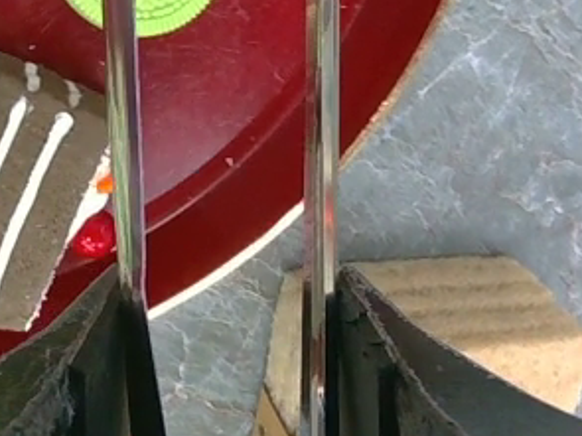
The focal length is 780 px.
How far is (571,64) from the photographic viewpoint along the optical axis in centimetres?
27.1

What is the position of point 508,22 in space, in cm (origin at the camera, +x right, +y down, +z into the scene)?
(7.0, -6.3, 25.3)

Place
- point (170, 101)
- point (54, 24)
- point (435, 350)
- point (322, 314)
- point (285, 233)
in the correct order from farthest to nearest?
point (285, 233) → point (170, 101) → point (54, 24) → point (322, 314) → point (435, 350)

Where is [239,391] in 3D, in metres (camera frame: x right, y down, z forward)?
(-0.019, 0.063, 0.281)

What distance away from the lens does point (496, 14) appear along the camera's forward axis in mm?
250

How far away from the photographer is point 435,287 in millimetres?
268

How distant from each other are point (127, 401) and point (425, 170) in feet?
0.564

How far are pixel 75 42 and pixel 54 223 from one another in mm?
48

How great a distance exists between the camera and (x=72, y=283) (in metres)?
0.219

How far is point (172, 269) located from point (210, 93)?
5.1cm

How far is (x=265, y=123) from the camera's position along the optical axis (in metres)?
0.231

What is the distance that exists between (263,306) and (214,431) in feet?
0.178

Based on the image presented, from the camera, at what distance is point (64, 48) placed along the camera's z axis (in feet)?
0.645

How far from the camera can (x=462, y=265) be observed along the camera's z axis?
0.283 meters

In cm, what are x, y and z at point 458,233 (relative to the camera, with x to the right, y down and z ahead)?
(6.1, 0.6, 28.7)

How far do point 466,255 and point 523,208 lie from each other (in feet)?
0.091

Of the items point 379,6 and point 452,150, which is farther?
point 452,150

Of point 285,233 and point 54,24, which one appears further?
point 285,233

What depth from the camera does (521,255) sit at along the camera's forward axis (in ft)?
1.000

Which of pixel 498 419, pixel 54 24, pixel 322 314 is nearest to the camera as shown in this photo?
pixel 498 419

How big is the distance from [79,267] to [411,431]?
0.510 ft

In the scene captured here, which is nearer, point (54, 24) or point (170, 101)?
point (54, 24)

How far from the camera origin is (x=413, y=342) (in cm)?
10.6
